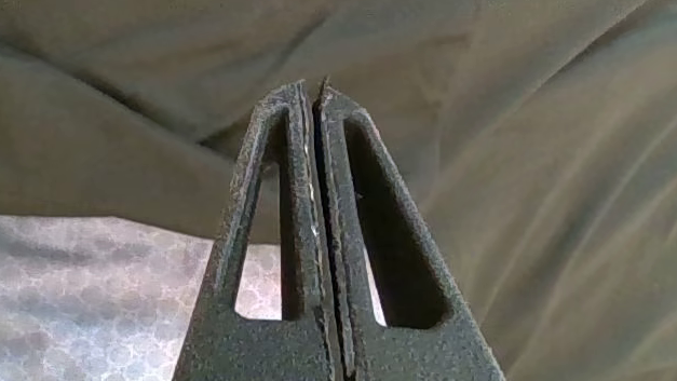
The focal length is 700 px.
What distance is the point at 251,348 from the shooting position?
0.079 meters

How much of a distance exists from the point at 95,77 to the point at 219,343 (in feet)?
0.482

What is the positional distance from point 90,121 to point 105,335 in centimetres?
7.1

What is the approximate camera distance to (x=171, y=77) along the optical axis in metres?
0.212

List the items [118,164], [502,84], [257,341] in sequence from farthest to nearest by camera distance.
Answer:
[502,84] > [118,164] > [257,341]

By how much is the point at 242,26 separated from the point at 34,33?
65 mm

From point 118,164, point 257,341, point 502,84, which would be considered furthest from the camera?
point 502,84

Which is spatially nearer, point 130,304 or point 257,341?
point 257,341

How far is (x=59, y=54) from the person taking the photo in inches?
7.83

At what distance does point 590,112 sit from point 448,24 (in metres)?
0.127

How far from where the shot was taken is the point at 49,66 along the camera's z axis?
0.196 m

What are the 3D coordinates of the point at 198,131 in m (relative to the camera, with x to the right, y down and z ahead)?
(-0.045, -0.019, 0.218)

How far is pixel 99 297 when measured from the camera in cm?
22.1

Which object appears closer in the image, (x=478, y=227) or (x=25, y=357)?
(x=25, y=357)

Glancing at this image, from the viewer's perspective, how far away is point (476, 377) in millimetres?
82

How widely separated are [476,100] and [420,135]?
0.104ft

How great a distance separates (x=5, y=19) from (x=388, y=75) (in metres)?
0.131

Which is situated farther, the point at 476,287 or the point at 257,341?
the point at 476,287

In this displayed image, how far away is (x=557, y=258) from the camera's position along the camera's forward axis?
363mm

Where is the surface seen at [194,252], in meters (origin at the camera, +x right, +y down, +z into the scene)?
(-0.048, 0.020, 0.234)

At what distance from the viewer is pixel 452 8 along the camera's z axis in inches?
10.38

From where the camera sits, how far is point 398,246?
3.88 inches

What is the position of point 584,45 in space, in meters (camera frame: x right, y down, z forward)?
(0.107, -0.065, 0.320)
